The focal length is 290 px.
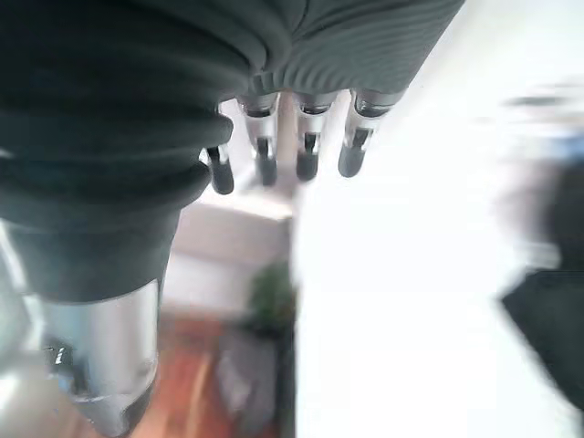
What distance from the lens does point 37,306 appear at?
0.075 metres

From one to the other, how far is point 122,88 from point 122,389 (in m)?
0.084

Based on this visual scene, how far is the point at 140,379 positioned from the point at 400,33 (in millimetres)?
119

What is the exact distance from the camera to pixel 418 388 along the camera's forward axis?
23.47 inches

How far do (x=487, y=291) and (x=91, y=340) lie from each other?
1.903ft

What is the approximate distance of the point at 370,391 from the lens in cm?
76.8

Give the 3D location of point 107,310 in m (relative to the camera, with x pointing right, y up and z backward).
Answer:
(-0.040, -0.018, -0.068)

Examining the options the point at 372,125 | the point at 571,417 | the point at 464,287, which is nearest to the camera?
the point at 372,125

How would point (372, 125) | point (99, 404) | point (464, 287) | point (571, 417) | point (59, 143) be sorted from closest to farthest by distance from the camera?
point (59, 143) < point (99, 404) < point (372, 125) < point (571, 417) < point (464, 287)

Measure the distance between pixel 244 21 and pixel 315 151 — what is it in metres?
0.117

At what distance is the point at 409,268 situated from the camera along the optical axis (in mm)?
708

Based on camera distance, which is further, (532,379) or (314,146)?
(532,379)

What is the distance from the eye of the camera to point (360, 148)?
198 millimetres

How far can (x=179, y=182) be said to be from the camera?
63mm

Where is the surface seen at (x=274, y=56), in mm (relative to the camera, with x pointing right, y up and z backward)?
(-1, 40, -65)

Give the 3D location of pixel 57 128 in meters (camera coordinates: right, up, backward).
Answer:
(-0.035, 0.017, -0.045)

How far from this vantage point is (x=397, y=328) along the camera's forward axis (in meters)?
0.707

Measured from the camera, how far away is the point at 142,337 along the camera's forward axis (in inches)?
3.22

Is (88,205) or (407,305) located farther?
(407,305)

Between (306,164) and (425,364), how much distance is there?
1.946 feet

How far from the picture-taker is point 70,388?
8.4 centimetres

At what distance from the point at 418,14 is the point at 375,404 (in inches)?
33.74

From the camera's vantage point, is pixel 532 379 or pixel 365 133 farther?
pixel 532 379
